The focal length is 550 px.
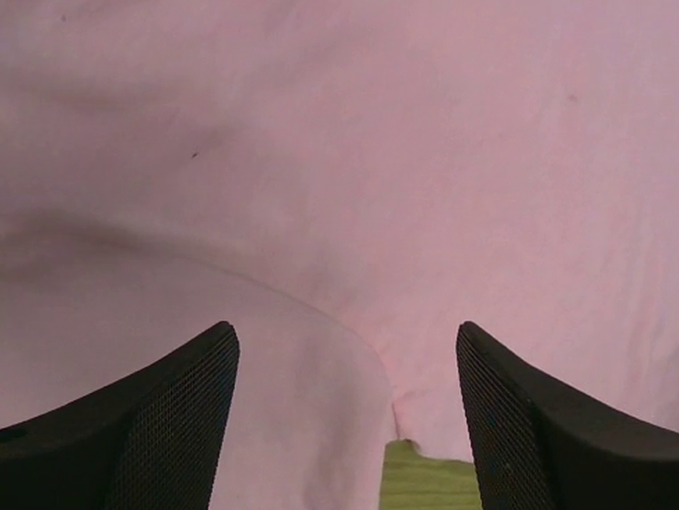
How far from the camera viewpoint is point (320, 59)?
0.192 meters

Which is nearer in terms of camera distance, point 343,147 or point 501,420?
point 501,420

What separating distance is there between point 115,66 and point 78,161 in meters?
0.030

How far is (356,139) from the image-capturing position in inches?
8.18

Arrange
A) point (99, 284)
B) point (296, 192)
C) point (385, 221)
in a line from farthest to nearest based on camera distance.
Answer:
1. point (385, 221)
2. point (296, 192)
3. point (99, 284)

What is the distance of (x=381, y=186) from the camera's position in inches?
8.61

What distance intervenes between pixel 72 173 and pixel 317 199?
0.082 metres

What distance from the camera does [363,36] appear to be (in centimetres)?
19.7

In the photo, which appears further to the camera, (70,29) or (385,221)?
(385,221)

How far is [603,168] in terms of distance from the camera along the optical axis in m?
0.281

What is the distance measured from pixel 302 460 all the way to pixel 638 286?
0.235 metres

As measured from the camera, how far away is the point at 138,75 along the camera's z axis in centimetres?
16.6

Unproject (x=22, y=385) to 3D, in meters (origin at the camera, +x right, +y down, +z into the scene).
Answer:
(-0.100, 0.041, 0.174)

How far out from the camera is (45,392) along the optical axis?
17.8cm

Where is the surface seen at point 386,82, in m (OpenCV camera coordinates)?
(0.018, -0.065, 0.207)

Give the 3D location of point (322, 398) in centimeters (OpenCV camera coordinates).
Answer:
(-0.7, 6.1, 23.0)

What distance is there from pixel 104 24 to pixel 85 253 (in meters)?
0.068

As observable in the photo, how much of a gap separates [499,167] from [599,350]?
156 millimetres

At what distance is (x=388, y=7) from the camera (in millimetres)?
199

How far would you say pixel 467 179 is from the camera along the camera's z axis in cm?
23.9

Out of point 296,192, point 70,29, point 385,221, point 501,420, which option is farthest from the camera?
point 385,221

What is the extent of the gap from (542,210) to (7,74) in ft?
0.738
